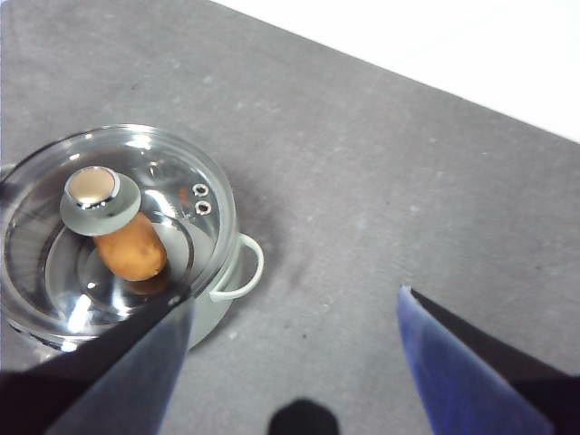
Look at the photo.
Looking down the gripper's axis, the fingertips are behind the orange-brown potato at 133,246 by 27cm.
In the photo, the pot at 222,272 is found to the left of the gripper.
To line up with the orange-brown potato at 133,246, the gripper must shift left.
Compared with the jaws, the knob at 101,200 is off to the left.
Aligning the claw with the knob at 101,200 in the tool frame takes 17cm left and 4cm down.
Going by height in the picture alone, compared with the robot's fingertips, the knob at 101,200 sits higher.
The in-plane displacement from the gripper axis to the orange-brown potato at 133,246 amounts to 17cm left and 11cm down.
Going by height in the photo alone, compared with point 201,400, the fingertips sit higher.
